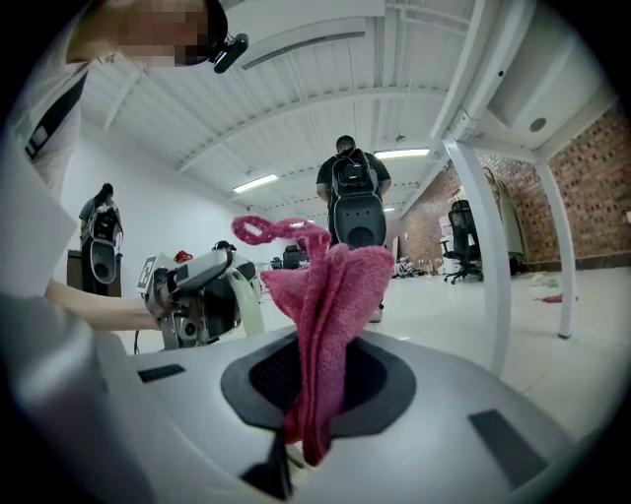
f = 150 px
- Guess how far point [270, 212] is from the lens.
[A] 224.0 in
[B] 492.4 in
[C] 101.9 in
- A
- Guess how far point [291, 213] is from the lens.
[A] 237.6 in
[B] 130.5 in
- A
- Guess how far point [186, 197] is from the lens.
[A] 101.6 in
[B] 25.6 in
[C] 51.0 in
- A
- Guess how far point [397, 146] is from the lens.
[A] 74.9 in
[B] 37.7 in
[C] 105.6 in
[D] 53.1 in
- C
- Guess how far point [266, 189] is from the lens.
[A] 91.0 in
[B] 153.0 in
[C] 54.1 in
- B
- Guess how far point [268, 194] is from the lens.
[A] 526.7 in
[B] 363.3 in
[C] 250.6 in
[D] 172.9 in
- D
